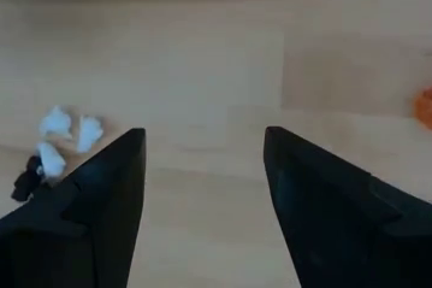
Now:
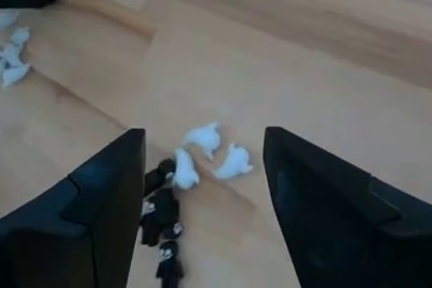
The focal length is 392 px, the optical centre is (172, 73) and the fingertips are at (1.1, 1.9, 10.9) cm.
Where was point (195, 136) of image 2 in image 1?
[48, 125]
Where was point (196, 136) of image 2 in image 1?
[49, 124]
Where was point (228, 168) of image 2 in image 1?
[84, 140]
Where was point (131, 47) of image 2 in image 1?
out of view
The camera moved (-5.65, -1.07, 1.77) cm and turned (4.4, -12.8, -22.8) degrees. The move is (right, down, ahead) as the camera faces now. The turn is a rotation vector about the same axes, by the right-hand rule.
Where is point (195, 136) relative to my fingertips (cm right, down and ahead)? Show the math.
In image 1: (48, 125)
Lens distortion: small
Corrected for the turn = (48, 125) rotated by (-4.4, 12.8, 22.8) degrees = (121, 119)
Parallax in x = 121 − 195 = -74 px
Pixels from centre = 121 − 172 = -51 px
Depth = (focal length × move right − pixels from centre × move ahead) ÷ parallax = (392 × (-5.65) − (-51) × 1.77) ÷ (-74) = (-2214.8 − (-90.27)) ÷ (-74) = -2124.53 ÷ (-74) = 28.7 cm
Right of the camera = (x − centre x) × depth ÷ focal length = (195 − 172) × 28.7 ÷ 392 = 1.7 cm
Down from the camera = (y − centre y) × depth ÷ focal length = (136 − 73) × 28.7 ÷ 392 = 4.6 cm
Offset = (right, down, depth) − fingertips = (1.7, 4.6, 28.7) − (1.1, 1.9, 10.9) = (0.6, 2.7, 17.8) cm
Is that point where the fingertips would close? no
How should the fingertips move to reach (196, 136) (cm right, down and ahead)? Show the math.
In image 1: (49, 124)
Lens distortion: small
Corrected for the turn = (49, 124) rotated by (-4.4, 12.8, 22.8) degrees = (122, 118)
Parallax in x = 122 − 196 = -74 px
Pixels from centre = 122 − 172 = -50 px
Depth = (focal length × move right − pixels from centre × move ahead) ÷ parallax = (392 × (-5.65) − (-50) × 1.77) ÷ (-74) = (-2214.8 − (-88.5)) ÷ (-74) = -2126.3 ÷ (-74) = 28.7 cm
Right of the camera = (x − centre x) × depth ÷ focal length = (196 − 172) × 28.7 ÷ 392 = 1.8 cm
Down from the camera = (y − centre y) × depth ÷ focal length = (136 − 73) × 28.7 ÷ 392 = 4.6 cm
Offset = (right, down, depth) − fingertips = (1.8, 4.6, 28.7) − (1.1, 1.9, 10.9) = (0.7, 2.7, 17.8) cm
Is that point where the fingertips would close? no
